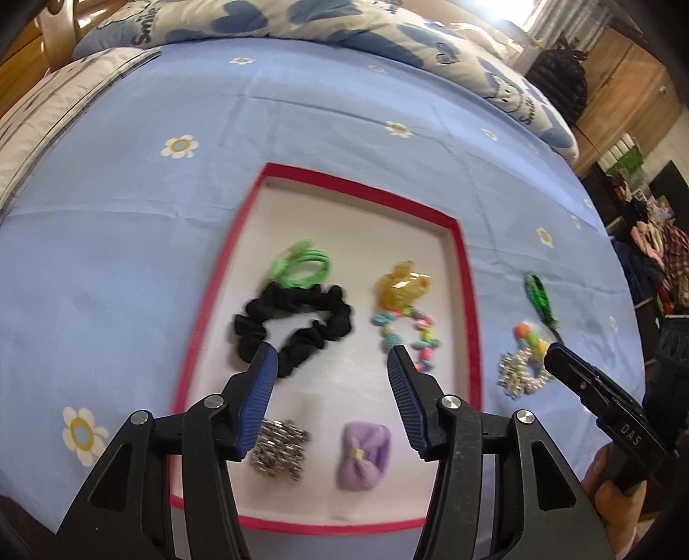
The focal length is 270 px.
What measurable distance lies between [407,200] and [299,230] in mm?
115

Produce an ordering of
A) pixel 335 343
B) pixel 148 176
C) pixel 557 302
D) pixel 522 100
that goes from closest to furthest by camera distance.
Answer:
pixel 335 343 < pixel 148 176 < pixel 557 302 < pixel 522 100

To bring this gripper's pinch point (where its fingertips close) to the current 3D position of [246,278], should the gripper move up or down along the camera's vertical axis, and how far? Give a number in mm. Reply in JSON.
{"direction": "up", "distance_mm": 39}

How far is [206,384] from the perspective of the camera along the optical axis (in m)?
0.154

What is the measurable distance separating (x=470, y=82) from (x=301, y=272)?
0.841 metres

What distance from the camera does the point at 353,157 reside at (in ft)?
0.985

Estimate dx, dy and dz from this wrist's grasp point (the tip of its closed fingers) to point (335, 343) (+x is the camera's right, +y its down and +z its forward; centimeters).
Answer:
(0.2, 0.9, 6.4)

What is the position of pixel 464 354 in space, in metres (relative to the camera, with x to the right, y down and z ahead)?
(0.115, 0.061, 0.205)

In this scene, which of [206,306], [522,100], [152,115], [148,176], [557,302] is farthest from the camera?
[522,100]

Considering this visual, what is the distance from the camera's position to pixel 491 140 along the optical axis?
0.483 metres

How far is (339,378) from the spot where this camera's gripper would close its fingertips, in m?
0.062

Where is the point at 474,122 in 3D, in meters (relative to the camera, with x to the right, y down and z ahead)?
(0.351, -0.397, 0.501)

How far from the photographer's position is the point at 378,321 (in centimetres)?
20.8

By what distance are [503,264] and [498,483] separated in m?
0.307

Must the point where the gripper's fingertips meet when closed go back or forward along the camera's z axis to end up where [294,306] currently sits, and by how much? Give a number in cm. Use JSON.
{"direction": "forward", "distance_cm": 5.5}

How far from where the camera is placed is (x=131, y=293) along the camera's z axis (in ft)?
0.541

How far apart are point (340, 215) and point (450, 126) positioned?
0.386 metres

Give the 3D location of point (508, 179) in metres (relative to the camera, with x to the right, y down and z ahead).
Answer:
(0.349, -0.207, 0.413)

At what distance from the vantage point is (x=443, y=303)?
0.238 metres

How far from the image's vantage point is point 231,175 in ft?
0.792

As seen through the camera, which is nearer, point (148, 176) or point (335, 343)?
point (335, 343)

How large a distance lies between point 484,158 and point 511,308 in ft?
1.045

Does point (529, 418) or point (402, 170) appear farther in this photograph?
point (402, 170)

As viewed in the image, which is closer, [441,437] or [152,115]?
[441,437]

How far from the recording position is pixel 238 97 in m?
0.307

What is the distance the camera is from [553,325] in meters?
0.267

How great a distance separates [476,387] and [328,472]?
0.131m
